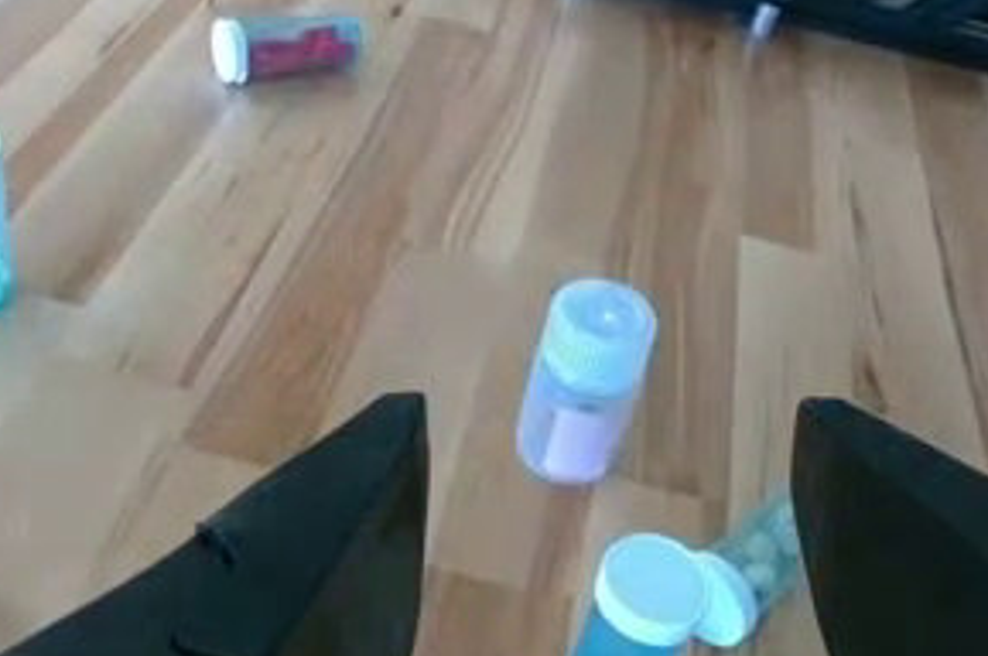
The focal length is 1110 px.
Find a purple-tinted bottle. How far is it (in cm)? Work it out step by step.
Pixel: (586, 380)
Edge pixels: (530, 366), (638, 397)
Size in the image = sqrt((638 - 530)**2 + (397 - 366)**2) = 112 px
True size ~ 3.3 cm
Depth = focal length * true size / size in the image = 1110 * 3.3 / 112 = 32.7 cm
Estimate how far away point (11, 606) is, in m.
0.29
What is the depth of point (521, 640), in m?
0.31
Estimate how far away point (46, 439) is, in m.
0.33
